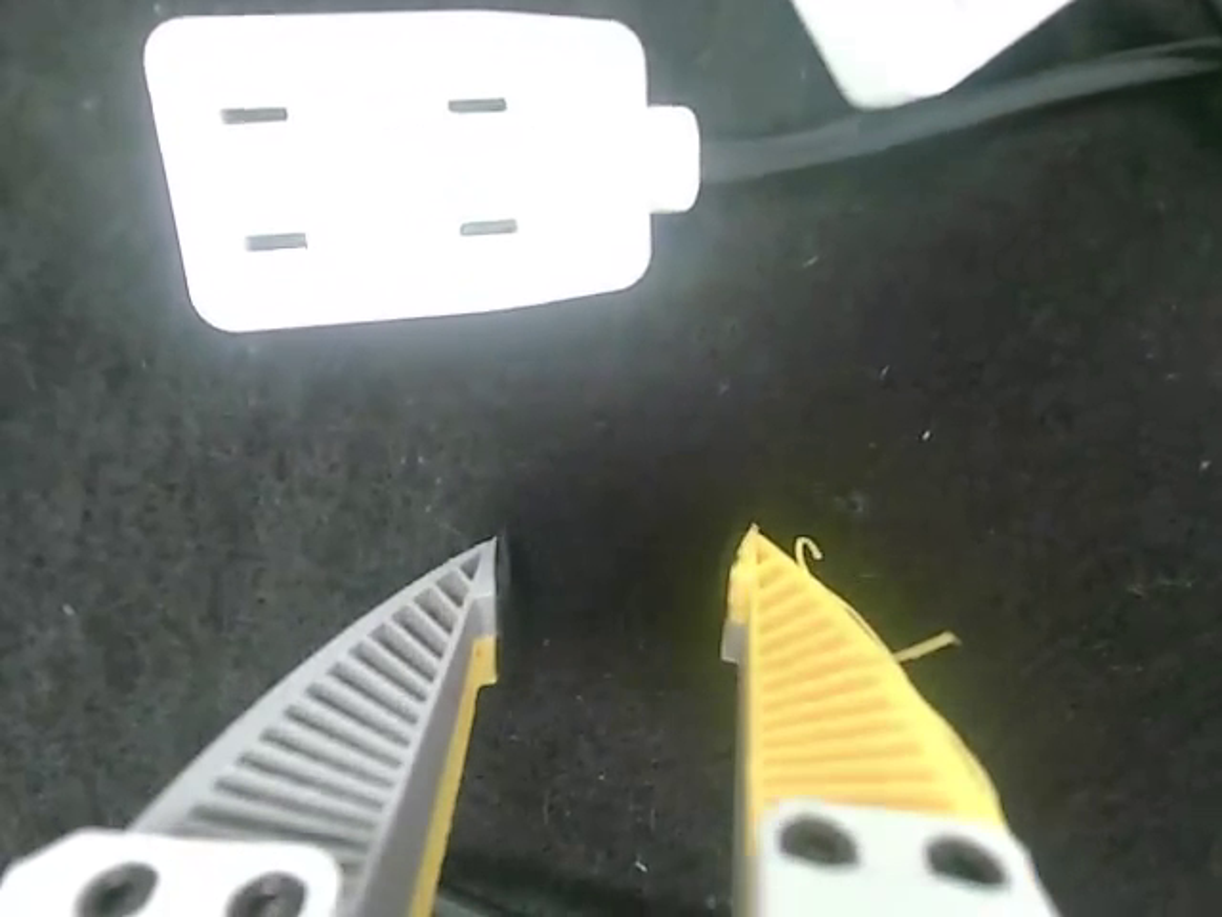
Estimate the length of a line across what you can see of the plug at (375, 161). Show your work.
Actual span ≈ 5.5 cm
Endpoints: (167, 178), (698, 136)
Span in pixels = √((698 − 167)² + (178 − 136)²) = 533 px
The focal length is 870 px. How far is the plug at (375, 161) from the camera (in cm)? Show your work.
Distance = focal length × actual span ÷ span in pixels = 870 × 5.5 ÷ 533 = 9.0 cm
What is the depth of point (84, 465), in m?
0.11
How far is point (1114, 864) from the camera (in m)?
0.14
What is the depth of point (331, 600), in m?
0.12
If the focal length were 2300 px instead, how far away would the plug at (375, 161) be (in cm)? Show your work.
Distance = focal length × actual span ÷ span in pixels = 2300 × 5.5 ÷ 533 = 23.7 cm
